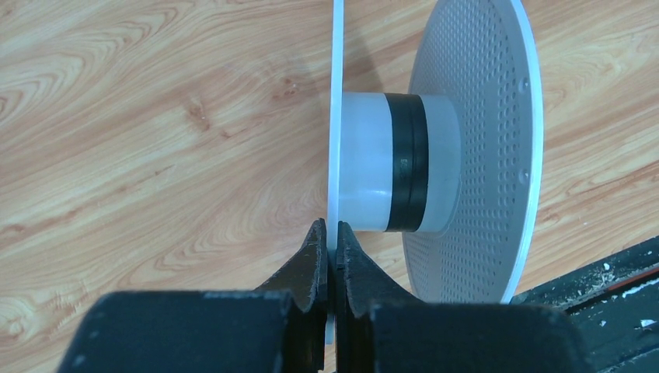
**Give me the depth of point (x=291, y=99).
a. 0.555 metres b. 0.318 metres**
b.

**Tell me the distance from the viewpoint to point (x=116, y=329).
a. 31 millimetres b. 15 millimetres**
a.

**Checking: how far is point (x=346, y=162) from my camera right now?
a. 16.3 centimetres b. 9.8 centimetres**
a.

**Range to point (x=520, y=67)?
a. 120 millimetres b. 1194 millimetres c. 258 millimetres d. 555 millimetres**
a.

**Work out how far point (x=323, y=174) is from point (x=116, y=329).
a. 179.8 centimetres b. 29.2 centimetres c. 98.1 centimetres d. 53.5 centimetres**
b.

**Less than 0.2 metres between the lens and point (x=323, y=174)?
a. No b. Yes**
a.

